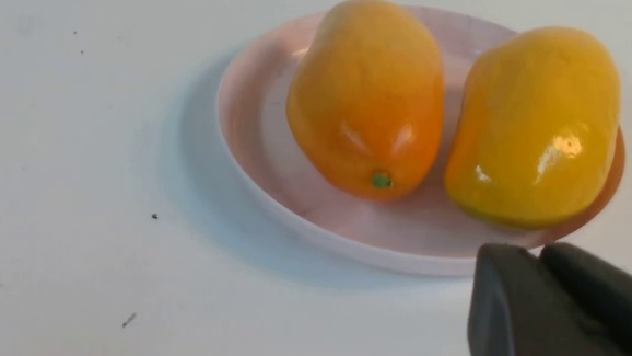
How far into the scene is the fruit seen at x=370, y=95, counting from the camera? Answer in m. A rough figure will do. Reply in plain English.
The depth of the fruit seen at x=370, y=95 is 0.26 meters.
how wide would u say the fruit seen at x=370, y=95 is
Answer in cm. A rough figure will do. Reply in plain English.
The fruit seen at x=370, y=95 is roughly 7 centimeters across.
